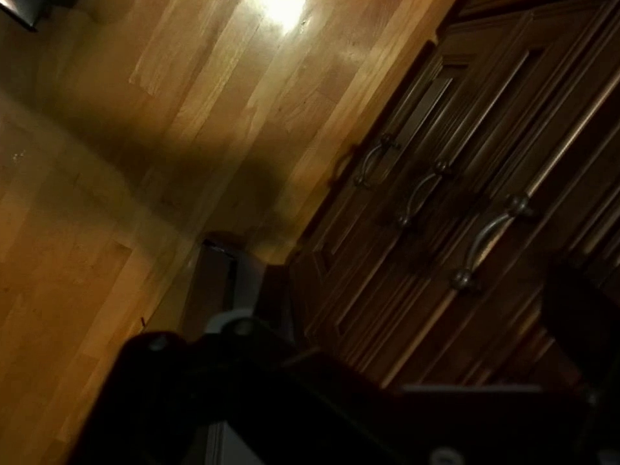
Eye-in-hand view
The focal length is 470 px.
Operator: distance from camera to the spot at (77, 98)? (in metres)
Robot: about 0.892 m
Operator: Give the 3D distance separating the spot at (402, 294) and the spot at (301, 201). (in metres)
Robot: about 0.527 m
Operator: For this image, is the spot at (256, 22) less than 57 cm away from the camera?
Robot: no
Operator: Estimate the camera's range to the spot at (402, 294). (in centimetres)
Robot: about 50.8 cm
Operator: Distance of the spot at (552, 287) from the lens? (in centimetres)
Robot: about 15.3 cm
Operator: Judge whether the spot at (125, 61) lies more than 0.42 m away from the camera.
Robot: yes
